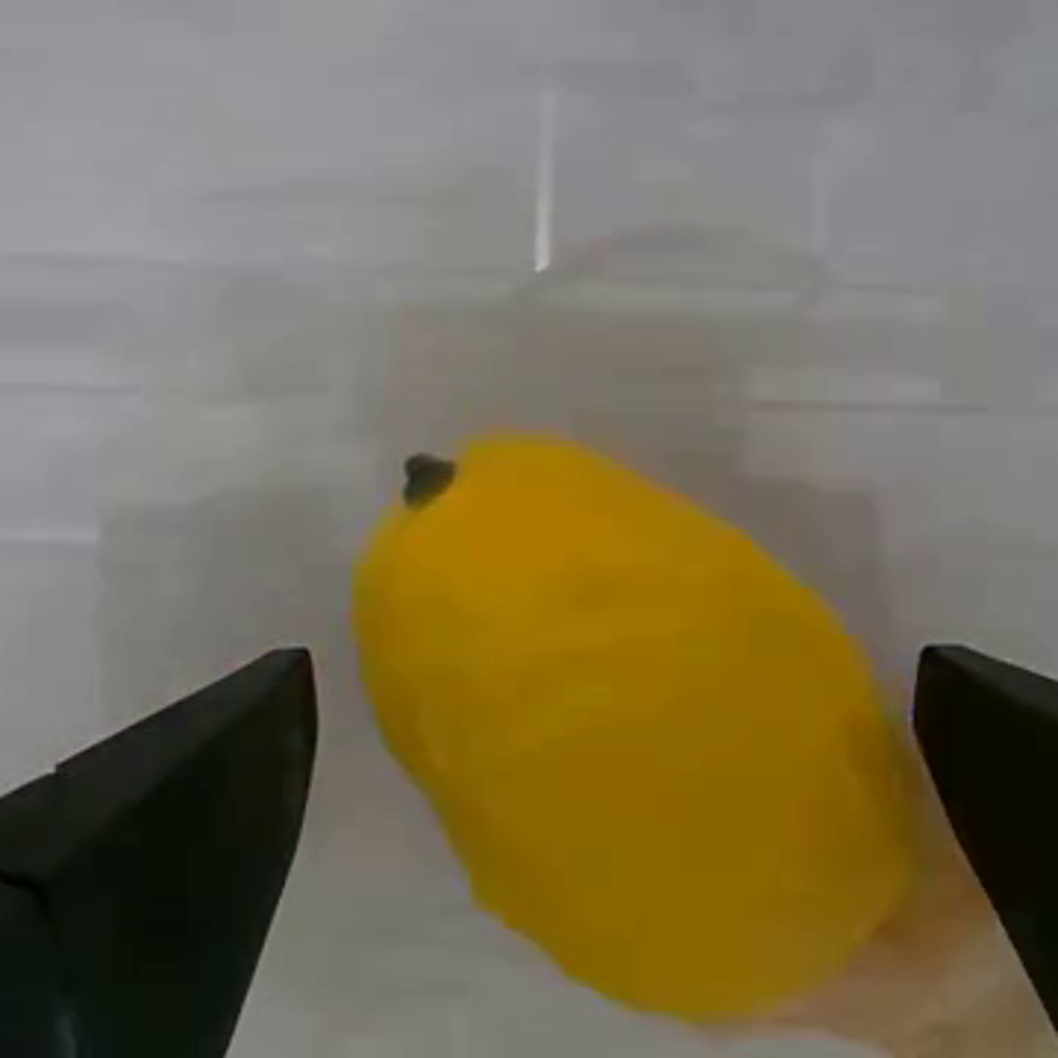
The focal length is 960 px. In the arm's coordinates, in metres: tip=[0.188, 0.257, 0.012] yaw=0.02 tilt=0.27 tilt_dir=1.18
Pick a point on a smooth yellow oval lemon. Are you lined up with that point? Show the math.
Smooth yellow oval lemon: pixel (621, 721)
Spot straight below the gripper: (613, 704)
Error right in the image ≈ -0.002 m
Error up in the image ≈ 0.003 m
Image right, in the arm's axes = (cos(yaw), sin(yaw)) = (cos(0.02), sin(0.02)) = (1.000, 0.020)
Image up, in the arm's axes = (-sin(yaw), cos(yaw)) = (-0.020, 1.000)
Move = error right · image right + error up · image up = -0.002 · (1.000, 0.020) + 0.003 · (-0.020, 1.000) = (-0.002, 0.003) m
Target = tip + move = (0.188, 0.257) + (-0.002, 0.003) = (0.186, 0.260) m
Distance to move = √((-0.002)² + 0.003²) = 0.004 m
Lined up (within 0.02 m)? 0.004 < 0.02, so yes
